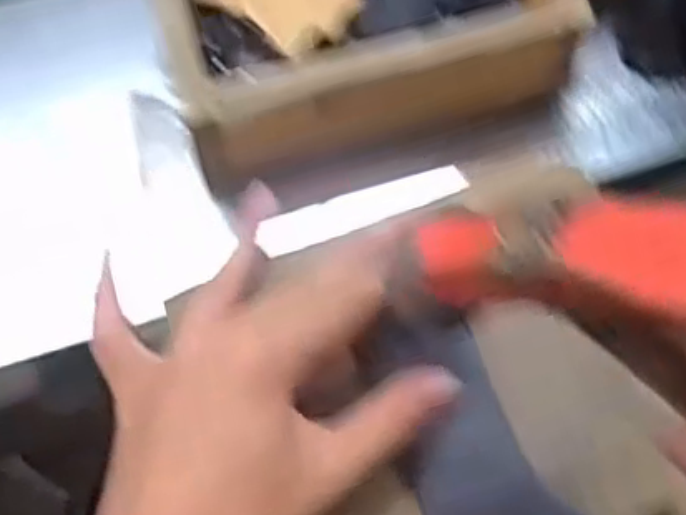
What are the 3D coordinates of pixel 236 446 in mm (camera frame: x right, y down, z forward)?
(-35, 63, 346)

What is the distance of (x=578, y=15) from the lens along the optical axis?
0.430 m

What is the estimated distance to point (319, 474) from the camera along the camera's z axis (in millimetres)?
348

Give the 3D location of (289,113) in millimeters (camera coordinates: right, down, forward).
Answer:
(-22, -61, 427)

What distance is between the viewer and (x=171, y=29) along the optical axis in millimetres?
441

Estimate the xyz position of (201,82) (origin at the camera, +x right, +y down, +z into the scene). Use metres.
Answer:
(-0.059, -0.073, 0.423)

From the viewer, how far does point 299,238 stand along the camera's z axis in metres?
0.418

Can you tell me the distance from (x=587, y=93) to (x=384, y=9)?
113 mm

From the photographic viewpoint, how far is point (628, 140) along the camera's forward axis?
508mm

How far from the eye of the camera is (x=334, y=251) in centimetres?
41.4

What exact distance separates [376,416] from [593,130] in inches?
8.70

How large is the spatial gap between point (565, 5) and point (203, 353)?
0.213m

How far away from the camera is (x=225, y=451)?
345 millimetres

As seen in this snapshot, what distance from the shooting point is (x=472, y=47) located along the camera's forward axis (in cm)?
43.9

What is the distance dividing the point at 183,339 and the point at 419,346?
0.306 feet

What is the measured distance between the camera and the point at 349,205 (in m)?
0.429
